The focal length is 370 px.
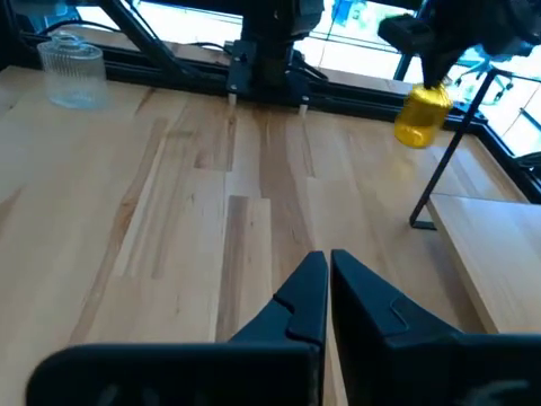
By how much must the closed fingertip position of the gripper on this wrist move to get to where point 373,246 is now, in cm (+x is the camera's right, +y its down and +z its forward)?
(8.9, 2.6, 26.4)

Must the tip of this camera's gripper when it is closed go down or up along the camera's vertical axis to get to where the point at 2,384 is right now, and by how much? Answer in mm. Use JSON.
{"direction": "down", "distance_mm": 92}

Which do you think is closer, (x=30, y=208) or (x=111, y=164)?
(x=30, y=208)

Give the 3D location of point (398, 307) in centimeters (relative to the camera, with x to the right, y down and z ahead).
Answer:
(2.4, 2.0, 6.8)

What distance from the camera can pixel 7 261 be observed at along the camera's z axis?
11.68 inches

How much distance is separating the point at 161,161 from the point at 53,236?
137mm

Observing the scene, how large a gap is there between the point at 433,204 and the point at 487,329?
13.5 cm

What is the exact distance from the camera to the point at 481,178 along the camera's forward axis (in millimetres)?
505

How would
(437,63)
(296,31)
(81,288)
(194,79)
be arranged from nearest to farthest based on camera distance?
(81,288) < (437,63) < (296,31) < (194,79)

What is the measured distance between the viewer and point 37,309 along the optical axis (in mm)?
271

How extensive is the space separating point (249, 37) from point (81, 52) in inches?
8.39

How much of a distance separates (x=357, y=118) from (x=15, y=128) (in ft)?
1.491

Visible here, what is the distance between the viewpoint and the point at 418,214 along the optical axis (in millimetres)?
397

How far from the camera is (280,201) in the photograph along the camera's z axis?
1.315 ft

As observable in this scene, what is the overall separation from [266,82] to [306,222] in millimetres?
262

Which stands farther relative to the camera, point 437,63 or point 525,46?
point 437,63

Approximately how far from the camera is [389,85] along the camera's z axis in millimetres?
675

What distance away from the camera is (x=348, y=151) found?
501 millimetres

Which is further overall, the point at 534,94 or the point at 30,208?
the point at 534,94

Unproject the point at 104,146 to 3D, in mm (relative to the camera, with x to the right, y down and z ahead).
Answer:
(-187, -64, 423)

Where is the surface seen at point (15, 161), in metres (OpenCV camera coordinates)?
(-0.256, -0.041, 0.382)

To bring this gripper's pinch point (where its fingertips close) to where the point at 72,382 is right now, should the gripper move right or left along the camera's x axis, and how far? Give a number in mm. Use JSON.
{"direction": "left", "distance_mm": 37}

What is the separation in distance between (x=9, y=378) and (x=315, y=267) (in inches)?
9.64

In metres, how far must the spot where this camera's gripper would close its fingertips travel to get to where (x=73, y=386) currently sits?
0.080

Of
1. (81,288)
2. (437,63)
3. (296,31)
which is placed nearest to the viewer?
(81,288)

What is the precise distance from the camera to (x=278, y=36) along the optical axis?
0.492 m

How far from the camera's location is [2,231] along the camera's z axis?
31.6cm
